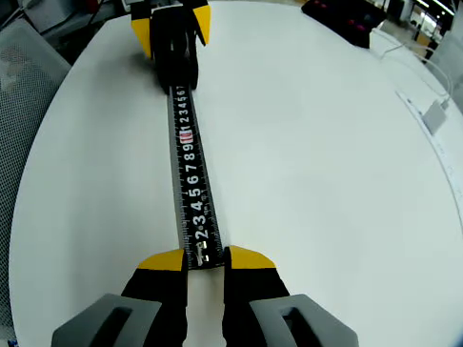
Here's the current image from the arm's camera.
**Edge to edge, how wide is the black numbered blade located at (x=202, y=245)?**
About 2.5 cm.

